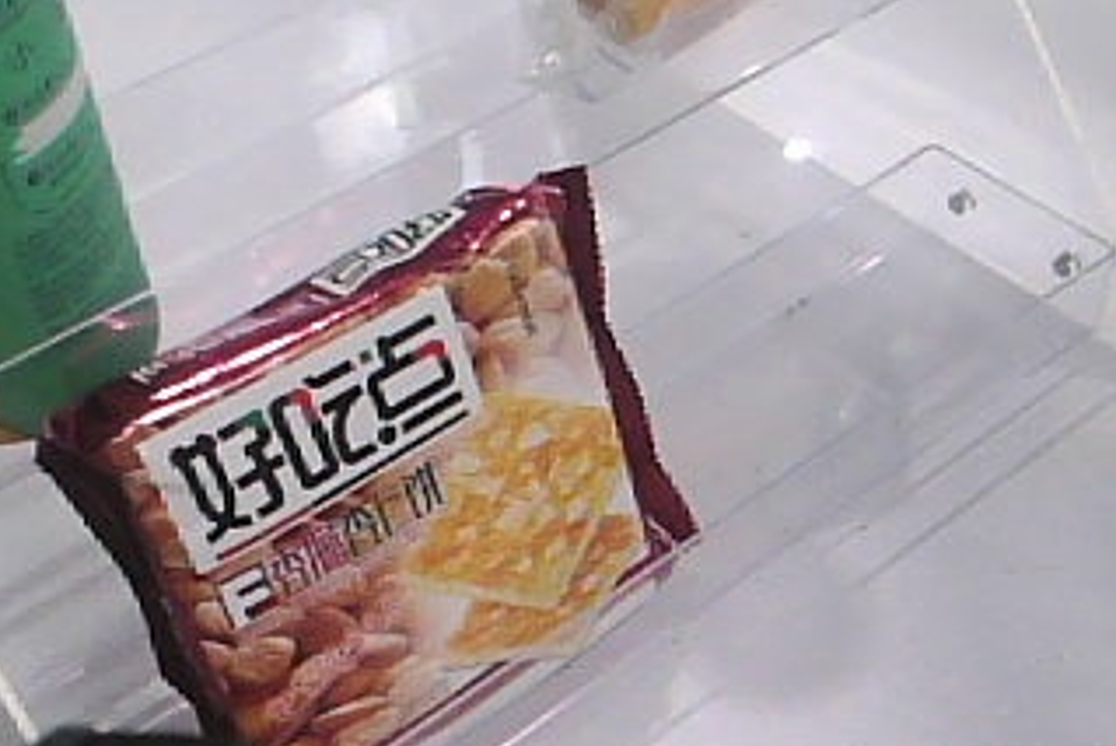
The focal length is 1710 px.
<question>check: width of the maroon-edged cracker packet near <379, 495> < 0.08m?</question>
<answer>nope</answer>
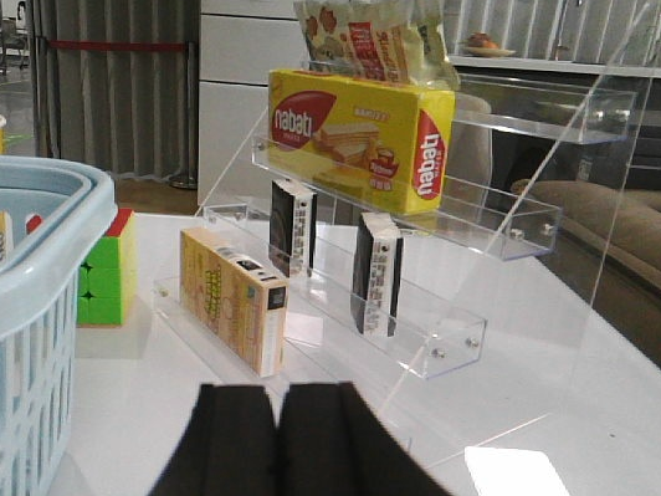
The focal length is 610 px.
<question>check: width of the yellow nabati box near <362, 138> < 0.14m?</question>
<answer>yep</answer>
